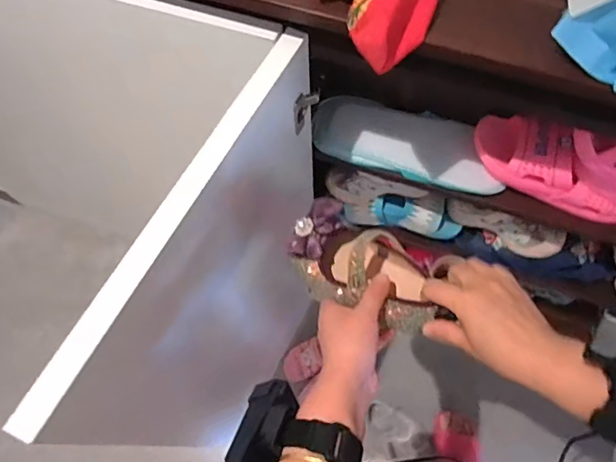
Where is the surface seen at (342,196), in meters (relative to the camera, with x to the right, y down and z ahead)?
(0.062, -0.062, 0.855)

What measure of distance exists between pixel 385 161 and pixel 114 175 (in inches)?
35.96

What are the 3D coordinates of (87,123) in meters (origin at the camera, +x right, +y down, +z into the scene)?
(-0.534, -0.265, 1.232)

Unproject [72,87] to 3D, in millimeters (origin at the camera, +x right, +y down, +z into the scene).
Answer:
(-535, -332, 1154)

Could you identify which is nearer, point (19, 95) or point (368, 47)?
point (368, 47)

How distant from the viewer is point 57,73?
1.118m

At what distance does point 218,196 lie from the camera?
0.464 metres

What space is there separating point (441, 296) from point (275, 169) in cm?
26.4

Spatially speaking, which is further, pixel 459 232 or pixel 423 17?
pixel 459 232

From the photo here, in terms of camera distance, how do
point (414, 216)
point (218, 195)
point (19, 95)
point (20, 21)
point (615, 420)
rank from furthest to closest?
point (19, 95) → point (20, 21) → point (414, 216) → point (218, 195) → point (615, 420)

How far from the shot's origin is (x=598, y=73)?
0.408m

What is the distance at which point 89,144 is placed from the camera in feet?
4.208

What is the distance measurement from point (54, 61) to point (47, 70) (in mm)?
25

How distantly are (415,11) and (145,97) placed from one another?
0.954m

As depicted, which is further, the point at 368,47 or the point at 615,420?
the point at 368,47

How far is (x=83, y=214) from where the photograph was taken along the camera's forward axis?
4.646 feet

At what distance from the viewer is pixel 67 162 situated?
1336 mm

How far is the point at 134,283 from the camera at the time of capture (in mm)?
402

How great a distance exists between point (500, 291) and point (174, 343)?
1.103ft

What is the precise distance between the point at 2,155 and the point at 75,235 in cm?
27.4

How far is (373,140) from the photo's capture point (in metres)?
0.701

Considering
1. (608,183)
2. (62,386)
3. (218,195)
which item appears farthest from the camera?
(608,183)

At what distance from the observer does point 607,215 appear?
642 millimetres
